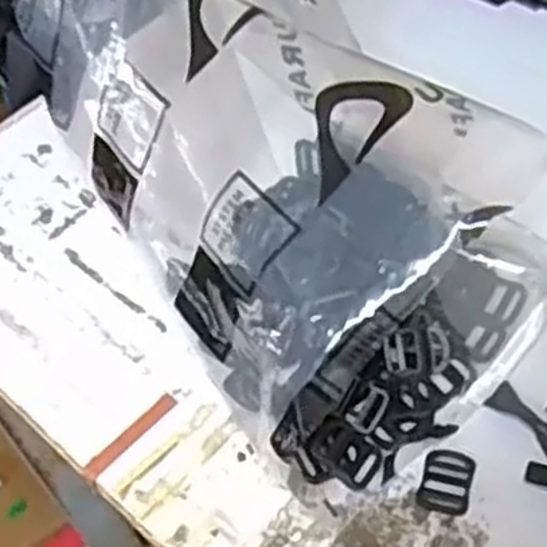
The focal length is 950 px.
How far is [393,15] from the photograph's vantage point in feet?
2.276

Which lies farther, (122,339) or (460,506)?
(122,339)

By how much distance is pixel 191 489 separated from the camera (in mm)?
505

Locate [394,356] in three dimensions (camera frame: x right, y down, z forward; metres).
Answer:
(0.067, 0.046, 0.523)

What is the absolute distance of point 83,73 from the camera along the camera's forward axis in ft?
1.683

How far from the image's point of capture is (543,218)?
0.576 meters

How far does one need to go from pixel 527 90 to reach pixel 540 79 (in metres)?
0.017

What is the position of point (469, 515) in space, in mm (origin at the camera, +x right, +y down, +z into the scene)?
(100, 123, 476)

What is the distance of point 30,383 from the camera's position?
1.831 ft

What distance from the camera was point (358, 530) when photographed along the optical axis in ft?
1.573

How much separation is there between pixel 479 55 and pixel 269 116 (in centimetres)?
17.1

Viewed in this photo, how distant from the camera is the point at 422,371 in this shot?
518 mm

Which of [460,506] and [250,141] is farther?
[250,141]

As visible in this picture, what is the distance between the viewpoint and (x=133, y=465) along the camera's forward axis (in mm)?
519

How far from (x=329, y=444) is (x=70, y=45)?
0.827 feet

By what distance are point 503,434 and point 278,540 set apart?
13.0 cm

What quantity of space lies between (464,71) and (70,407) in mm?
350

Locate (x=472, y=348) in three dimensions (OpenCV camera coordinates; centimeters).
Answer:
(11.0, 4.2, 52.0)

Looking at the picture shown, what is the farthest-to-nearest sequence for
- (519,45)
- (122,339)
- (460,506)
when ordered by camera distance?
(519,45), (122,339), (460,506)

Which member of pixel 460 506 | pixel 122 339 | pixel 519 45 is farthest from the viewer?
pixel 519 45

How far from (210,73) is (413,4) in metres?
0.203

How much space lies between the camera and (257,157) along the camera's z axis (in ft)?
2.020
